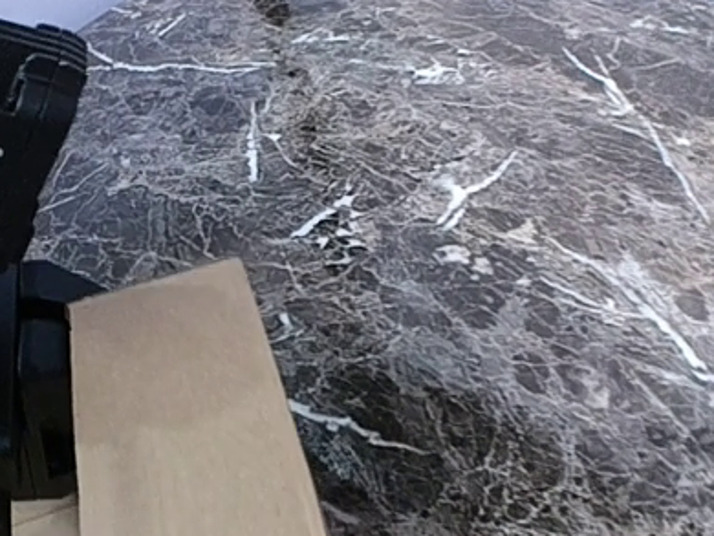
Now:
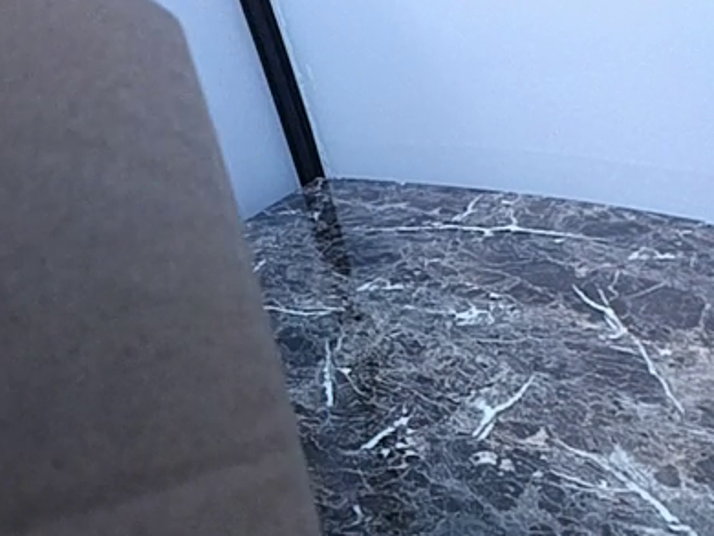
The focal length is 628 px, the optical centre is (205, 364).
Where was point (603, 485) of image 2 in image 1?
[609, 306]
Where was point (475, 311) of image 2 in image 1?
[439, 69]
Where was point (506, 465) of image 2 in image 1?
[481, 266]
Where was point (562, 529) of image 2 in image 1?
[557, 362]
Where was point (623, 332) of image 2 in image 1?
[628, 109]
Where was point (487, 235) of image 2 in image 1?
out of view
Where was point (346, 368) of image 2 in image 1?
[275, 134]
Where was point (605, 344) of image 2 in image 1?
[606, 121]
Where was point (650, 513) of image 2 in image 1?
[671, 351]
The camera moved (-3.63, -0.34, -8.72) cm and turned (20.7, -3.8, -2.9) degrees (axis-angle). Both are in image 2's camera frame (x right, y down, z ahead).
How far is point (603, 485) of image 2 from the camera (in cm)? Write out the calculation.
Same point in image 1: (609, 306)
Lens distortion: too large to triangulate
Depth by eye ≈ 29.1 cm
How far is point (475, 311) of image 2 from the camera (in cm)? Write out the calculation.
Same point in image 1: (439, 69)
Lens distortion: too large to triangulate
Depth by eye ≈ 46.9 cm
